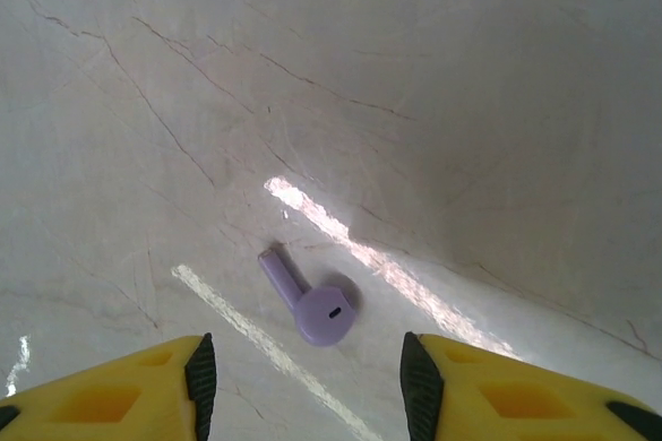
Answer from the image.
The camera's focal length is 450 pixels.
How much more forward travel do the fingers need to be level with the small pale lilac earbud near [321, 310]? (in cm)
About 2.5 centimeters
